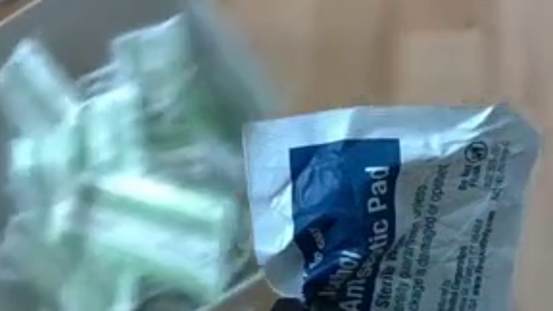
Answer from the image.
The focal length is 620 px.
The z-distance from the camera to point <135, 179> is 0.236 m.
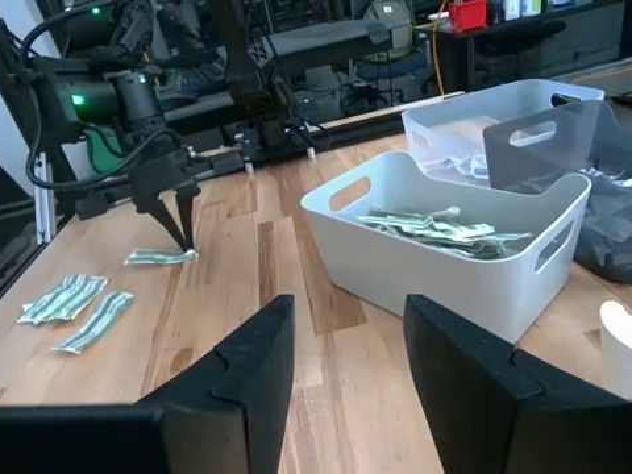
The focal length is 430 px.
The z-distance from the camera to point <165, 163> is 0.437 m.
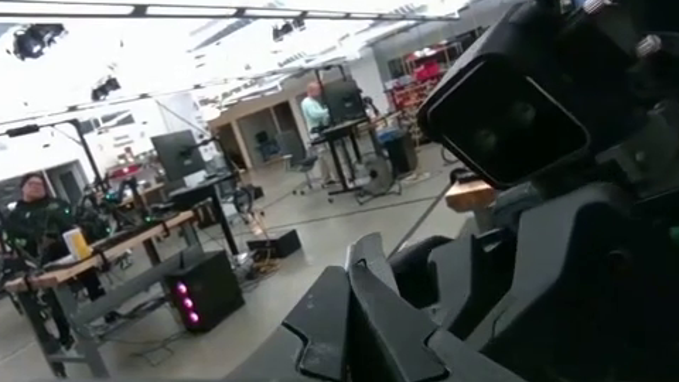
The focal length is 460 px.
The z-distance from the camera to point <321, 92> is 5.007 m.
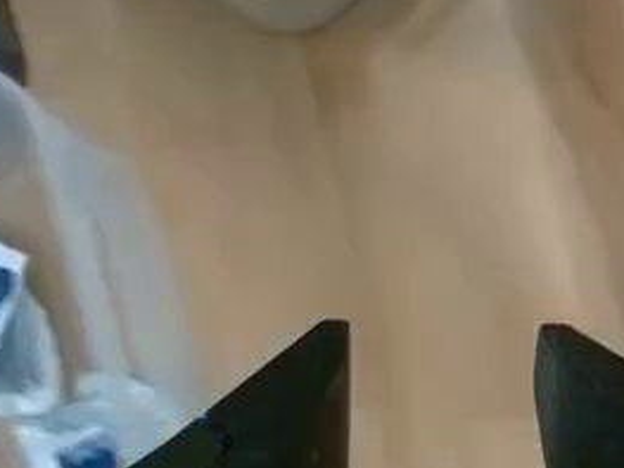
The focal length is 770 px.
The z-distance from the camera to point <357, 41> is 0.261 m.
